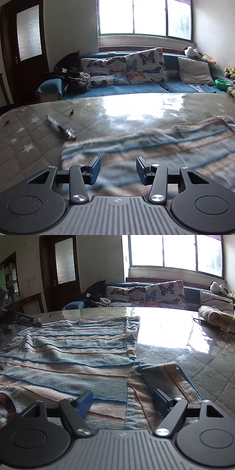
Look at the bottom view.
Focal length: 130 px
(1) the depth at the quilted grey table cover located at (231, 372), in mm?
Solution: 179 mm.
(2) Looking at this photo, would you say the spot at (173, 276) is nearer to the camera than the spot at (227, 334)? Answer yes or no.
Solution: No.
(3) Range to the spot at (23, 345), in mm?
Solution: 316 mm.
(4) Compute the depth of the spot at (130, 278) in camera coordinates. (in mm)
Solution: 2134 mm.
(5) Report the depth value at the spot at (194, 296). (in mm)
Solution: 1644 mm.
